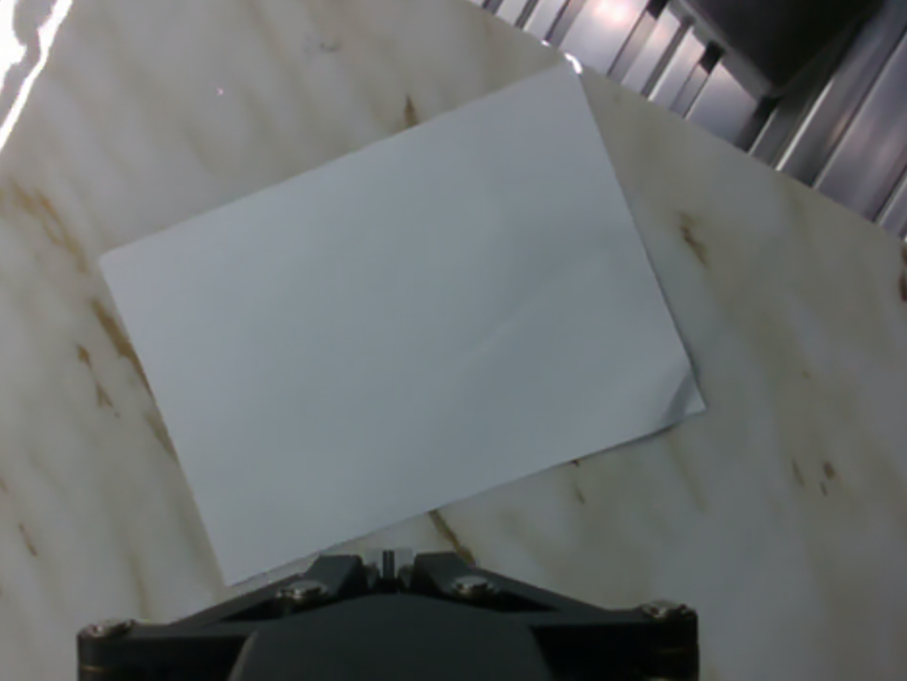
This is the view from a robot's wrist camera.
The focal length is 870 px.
In this picture, how far from the camera is the paper? No need to be exact. Answer: About 505 mm
In the real world, how wide is the paper? No need to be exact. Answer: About 208 mm
The paper: how long? No need to be exact. Answer: About 294 mm
